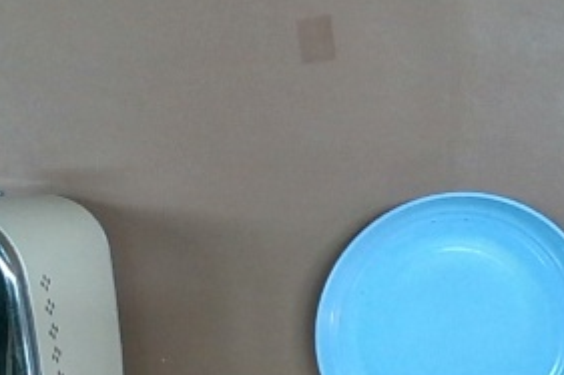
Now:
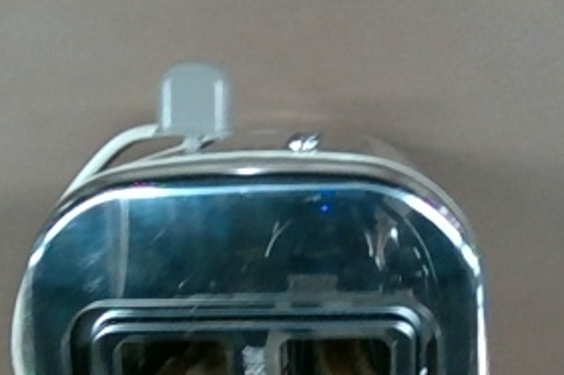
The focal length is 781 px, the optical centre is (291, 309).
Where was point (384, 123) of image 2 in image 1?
[81, 186]
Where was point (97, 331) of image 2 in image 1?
out of view
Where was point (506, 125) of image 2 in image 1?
[169, 188]
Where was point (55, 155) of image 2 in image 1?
out of view
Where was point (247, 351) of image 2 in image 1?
out of view
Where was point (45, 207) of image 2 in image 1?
out of view
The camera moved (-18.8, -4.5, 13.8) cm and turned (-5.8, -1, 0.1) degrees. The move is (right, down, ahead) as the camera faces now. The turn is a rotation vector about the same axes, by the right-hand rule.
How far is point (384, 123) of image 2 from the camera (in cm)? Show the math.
Match in image 1: (81, 186)
Lens distortion: small
Without the rotation = (81, 186) rotated by (5.8, 1, -0.1) degrees = (91, 105)
Parallax in x = 91 - 384 = -293 px
Pixels from centre = 91 - 291 = -200 px
Depth = (focal length × move right - pixels from centre × move ahead) / parallax = (781 × (-18.8) - (-200) × 13.8) / (-293) = (-14682.8 - (-2760)) / (-293) = -11922.8 / (-293) = 40.7 cm
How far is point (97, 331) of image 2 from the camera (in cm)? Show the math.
Match in image 1: out of view, so can't triangulate
Depth ≈ 25.0 cm
